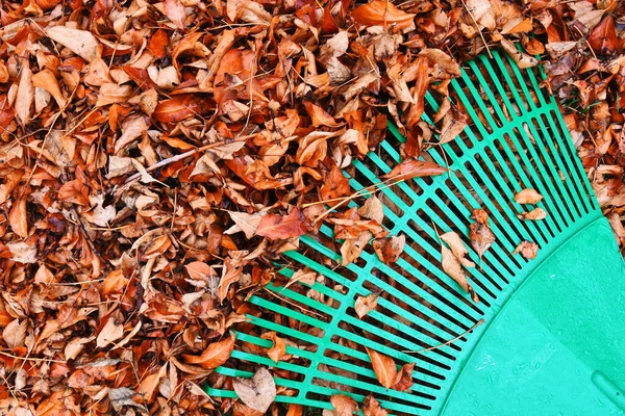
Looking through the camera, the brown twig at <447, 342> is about 106.3 cm away.
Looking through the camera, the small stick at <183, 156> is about 100.3 cm away.
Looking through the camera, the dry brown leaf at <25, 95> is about 103.7 cm away.
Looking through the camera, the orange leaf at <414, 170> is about 103.9 cm away.
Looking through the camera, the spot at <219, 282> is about 100.9 cm away.
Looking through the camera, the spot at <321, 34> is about 102.5 cm away.
